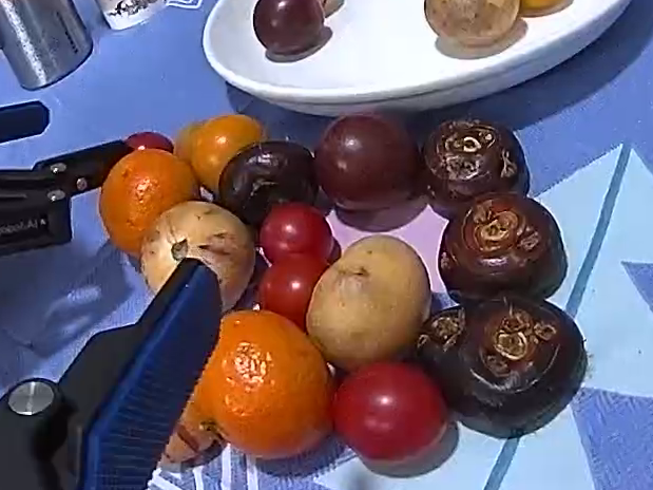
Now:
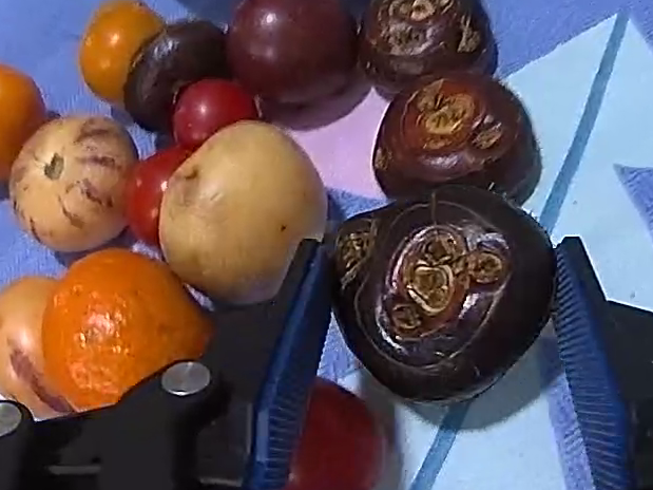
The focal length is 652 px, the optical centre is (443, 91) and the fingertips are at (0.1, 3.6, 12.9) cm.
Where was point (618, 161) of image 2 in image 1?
[625, 259]
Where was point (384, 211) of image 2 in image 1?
[468, 303]
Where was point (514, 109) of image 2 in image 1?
[546, 221]
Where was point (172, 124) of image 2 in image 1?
[266, 216]
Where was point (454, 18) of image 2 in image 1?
[496, 151]
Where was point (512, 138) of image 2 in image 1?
[546, 243]
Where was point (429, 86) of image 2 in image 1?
[482, 204]
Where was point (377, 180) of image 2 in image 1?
[441, 274]
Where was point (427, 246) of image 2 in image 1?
[496, 314]
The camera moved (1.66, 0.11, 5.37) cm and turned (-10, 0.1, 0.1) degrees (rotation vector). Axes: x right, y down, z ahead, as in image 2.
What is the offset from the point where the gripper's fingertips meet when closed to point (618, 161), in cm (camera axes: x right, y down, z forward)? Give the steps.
Same point in image 1: (625, 259)
Lens distortion: too large to triangulate
Depth by eye ≈ 16.7 cm
Right of the camera = (x - centre x) * depth / focal length = (618 - 443) * 16.7 / 652 = 4.5 cm
Down from the camera = (y - centre y) * depth / focal length = (161 - 91) * 16.7 / 652 = 1.8 cm
Offset = (right, down, depth) - fingertips = (4.5, 1.8, 16.7) - (0.1, 3.6, 12.9) = (4.4, -1.8, 3.8) cm
Is that point where the fingertips would close? no
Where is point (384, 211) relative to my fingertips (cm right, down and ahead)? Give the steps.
Same point in image 1: (468, 303)
Lens distortion: small
Corrected for the turn = (468, 303) rotated by (10, -0.1, -0.1) degrees = (466, 183)
Parallax in x = 466 - 384 = 82 px
Pixels from centre = 466 - 443 = 23 px
Depth = (focal length * move right - pixels from centre * move ahead) / parallax = (652 * 1.66 - 23 * 5.37) / 82 = (1082.32 - 123.51) / 82 = 958.81 / 82 = 11.7 cm
Right of the camera = (x - centre x) * depth / focal length = (384 - 443) * 11.7 / 652 = -1.1 cm
Down from the camera = (y - centre y) * depth / focal length = (211 - 91) * 11.7 / 652 = 2.2 cm
Offset = (right, down, depth) - fingertips = (-1.1, 2.2, 11.7) - (0.1, 3.6, 12.9) = (-1.2, -1.4, -1.2) cm
Is that point where the fingertips would close? maybe
